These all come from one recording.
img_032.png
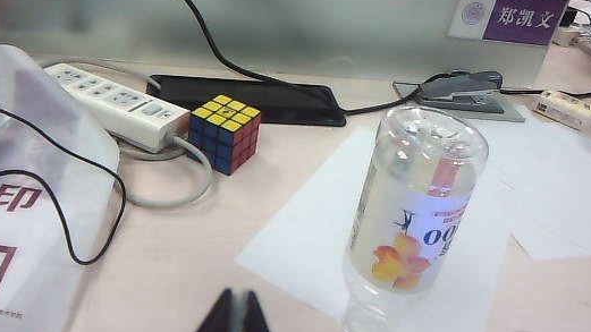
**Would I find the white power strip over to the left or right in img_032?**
left

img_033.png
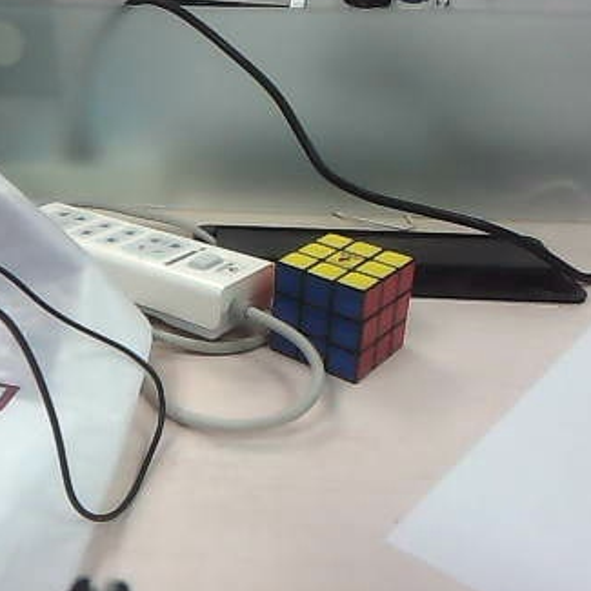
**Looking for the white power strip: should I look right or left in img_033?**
left

